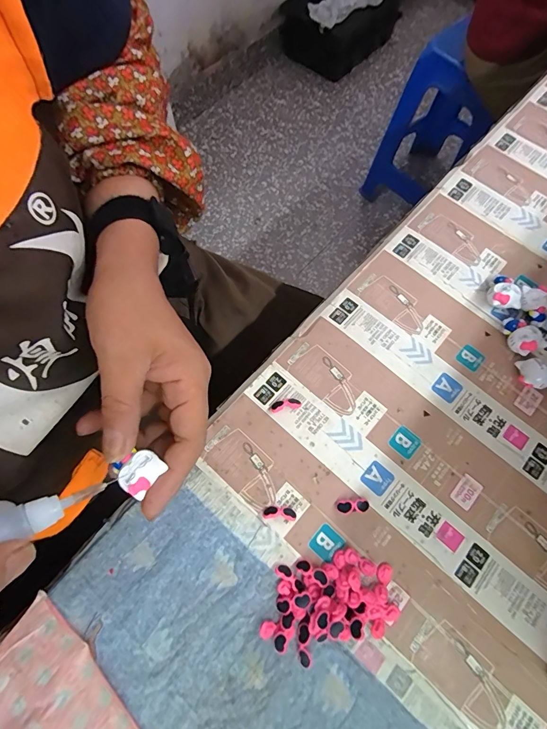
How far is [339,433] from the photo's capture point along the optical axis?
0.295 metres

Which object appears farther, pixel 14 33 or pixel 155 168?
pixel 155 168

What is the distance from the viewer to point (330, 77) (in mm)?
1610

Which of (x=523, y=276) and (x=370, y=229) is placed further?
(x=370, y=229)

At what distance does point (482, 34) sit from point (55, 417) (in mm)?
1128

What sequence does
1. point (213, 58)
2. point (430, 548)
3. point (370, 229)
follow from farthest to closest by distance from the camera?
point (213, 58), point (370, 229), point (430, 548)

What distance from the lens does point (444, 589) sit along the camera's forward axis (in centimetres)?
26.0

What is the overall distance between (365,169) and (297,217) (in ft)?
1.144

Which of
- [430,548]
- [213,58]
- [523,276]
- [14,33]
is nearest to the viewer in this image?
[14,33]

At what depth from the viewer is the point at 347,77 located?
1580 mm

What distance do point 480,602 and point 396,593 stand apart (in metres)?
0.058

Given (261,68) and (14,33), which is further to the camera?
(261,68)

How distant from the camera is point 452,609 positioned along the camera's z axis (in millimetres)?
255

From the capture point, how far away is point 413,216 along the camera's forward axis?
373 mm

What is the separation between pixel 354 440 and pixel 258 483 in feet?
0.264

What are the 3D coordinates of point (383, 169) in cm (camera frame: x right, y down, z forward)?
(34.8, -62.1, 119.9)

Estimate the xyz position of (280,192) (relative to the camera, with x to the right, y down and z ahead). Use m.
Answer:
(0.024, -0.609, 1.337)

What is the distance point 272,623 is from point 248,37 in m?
1.903

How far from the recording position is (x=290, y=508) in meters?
0.273

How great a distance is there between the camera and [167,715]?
231mm

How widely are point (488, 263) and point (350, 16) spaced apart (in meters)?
1.876

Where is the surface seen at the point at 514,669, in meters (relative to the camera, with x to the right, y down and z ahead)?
(0.155, 0.196, 0.243)

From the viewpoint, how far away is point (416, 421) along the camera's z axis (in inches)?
11.80
